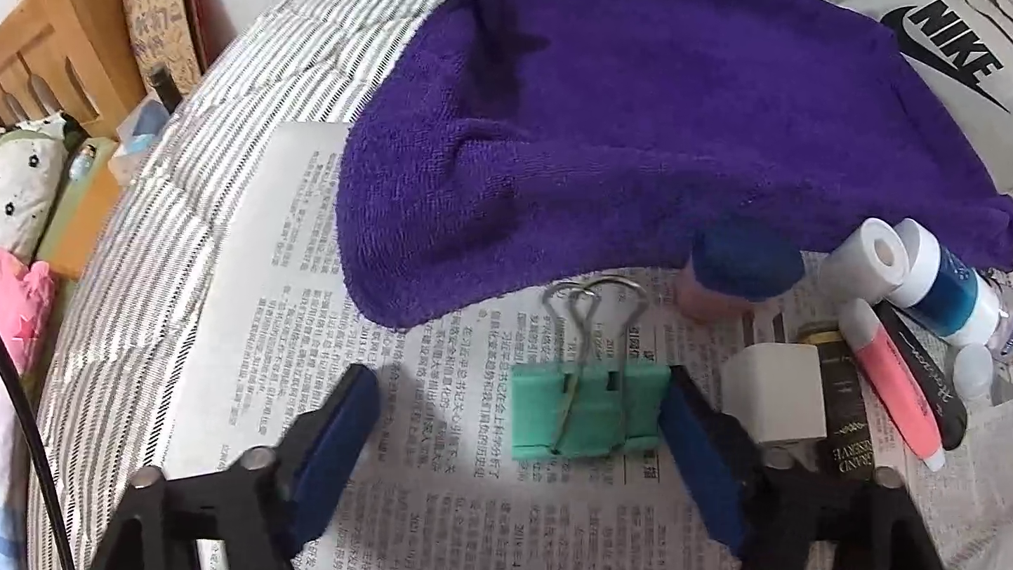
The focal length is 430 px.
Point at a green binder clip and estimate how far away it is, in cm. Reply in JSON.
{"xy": [579, 408], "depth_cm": 10.6}
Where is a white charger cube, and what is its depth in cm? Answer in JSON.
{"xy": [774, 382], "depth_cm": 9.9}
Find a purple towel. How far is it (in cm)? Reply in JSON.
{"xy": [594, 100], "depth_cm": 18.0}
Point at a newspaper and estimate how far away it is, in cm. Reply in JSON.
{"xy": [458, 560], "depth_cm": 9.2}
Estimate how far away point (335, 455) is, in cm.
8.1
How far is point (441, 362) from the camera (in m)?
0.123
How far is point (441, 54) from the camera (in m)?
0.139
